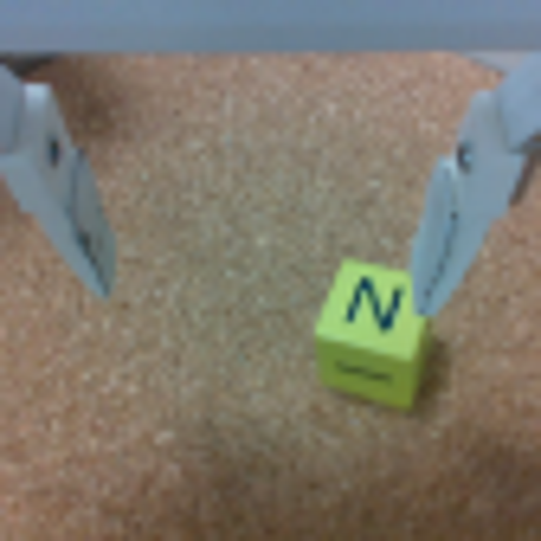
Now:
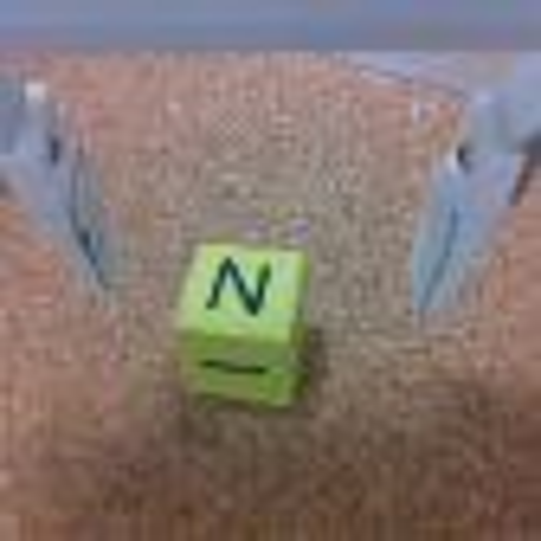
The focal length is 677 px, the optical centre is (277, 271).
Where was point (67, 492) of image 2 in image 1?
[220, 454]
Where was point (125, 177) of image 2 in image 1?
[280, 177]
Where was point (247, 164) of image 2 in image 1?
[391, 173]
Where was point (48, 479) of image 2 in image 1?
[205, 441]
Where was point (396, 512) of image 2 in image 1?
[495, 517]
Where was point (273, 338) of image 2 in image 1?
[401, 354]
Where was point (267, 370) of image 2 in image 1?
[390, 377]
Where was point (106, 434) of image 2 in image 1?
[252, 411]
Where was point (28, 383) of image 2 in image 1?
[192, 358]
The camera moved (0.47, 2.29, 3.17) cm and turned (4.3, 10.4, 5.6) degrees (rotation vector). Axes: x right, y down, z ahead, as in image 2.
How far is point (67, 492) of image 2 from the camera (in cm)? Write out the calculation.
In image 1: (220, 454)
Lens distortion: small
With the camera's turn undone = (220, 454) rotated by (-4.3, -10.4, -5.6) degrees = (112, 528)
Shift in x = 112 − 67 = 45 px
Pixels from centre = 112 − 277 = -165 px
Depth = (focal length × move right − pixels from centre × move ahead) ÷ shift = (677 × 0.47 − (-165) × 3.17) ÷ 45 = (318.19 − (-523.05)) ÷ 45 = 841.24 ÷ 45 = 18.7 cm
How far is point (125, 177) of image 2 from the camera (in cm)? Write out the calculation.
In image 1: (280, 177)
Lens distortion: small
With the camera's turn undone = (280, 177) rotated by (-4.3, -10.4, -5.6) degrees = (150, 233)
Shift in y = 233 − 177 = 56 px
Pixels from centre = 233 − 271 = -38 px
Depth = (focal length × move down − pixels from centre × move ahead) ÷ shift = (677 × 2.29 − (-38) × 3.17) ÷ 56 = (1550.33 − (-120.46)) ÷ 56 = 1670.79 ÷ 56 = 29.8 cm
